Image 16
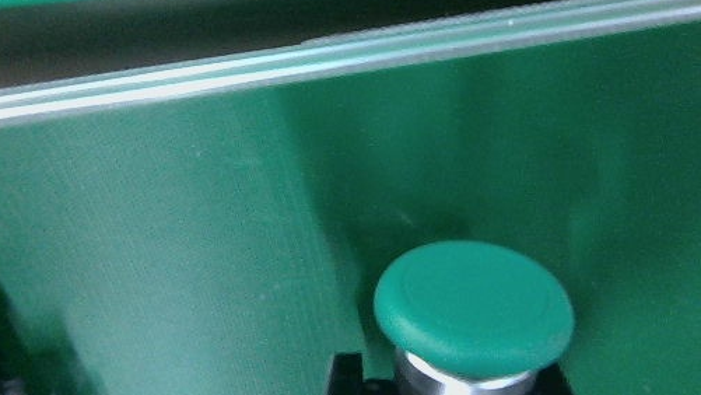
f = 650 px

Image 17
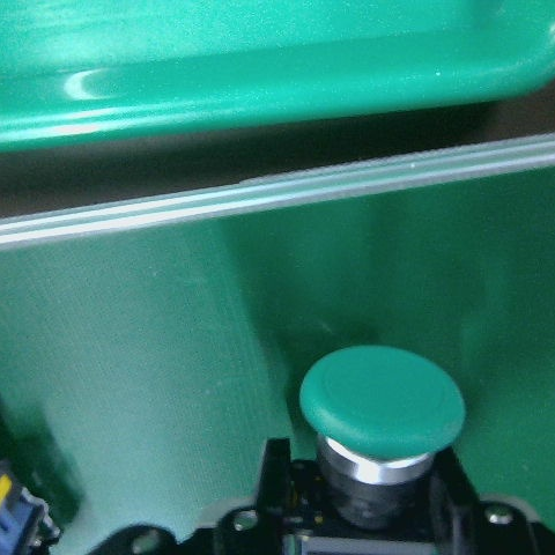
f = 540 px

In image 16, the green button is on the right.
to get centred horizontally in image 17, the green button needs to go left.
